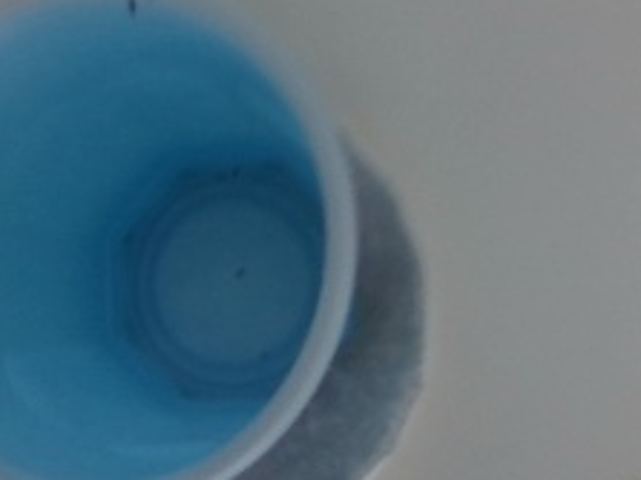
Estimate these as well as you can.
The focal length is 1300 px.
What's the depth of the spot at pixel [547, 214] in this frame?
23.8 cm
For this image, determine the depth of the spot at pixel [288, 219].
24.6 cm
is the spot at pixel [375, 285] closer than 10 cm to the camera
no
